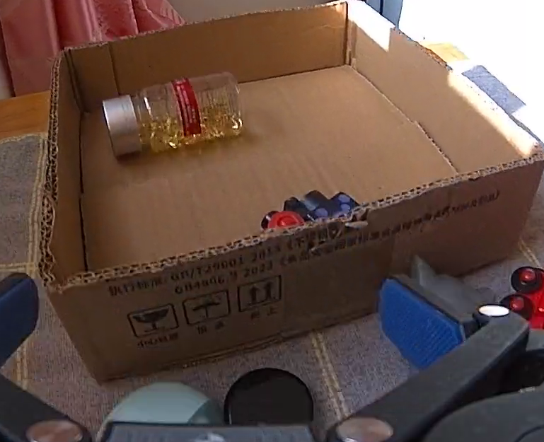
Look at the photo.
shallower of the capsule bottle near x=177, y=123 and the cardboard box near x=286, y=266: The cardboard box
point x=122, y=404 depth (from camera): 0.222 m
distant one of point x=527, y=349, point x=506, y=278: Point x=506, y=278
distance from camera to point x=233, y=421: 0.227 m
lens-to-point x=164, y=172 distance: 0.347 m
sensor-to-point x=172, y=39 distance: 0.395 m
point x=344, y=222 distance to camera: 0.224 m
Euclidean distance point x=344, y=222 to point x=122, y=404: 0.127 m
